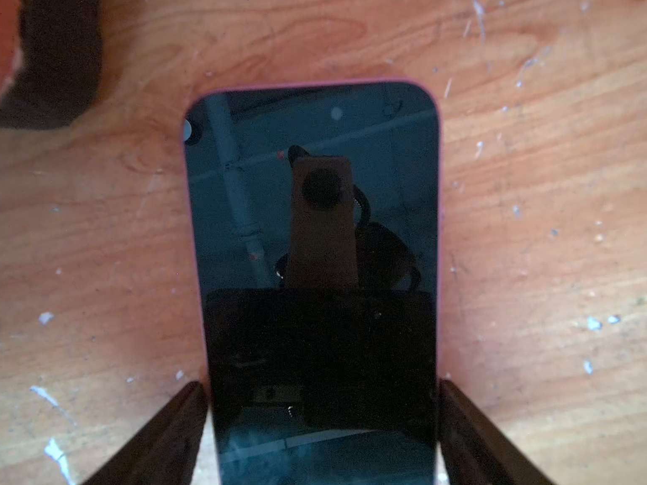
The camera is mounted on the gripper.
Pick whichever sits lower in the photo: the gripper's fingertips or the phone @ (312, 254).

The gripper's fingertips.

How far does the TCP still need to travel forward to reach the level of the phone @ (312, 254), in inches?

0.3 in.

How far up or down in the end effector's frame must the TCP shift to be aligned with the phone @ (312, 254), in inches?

Up 1.9 in.

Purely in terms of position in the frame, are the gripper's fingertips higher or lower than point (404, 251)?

Lower.

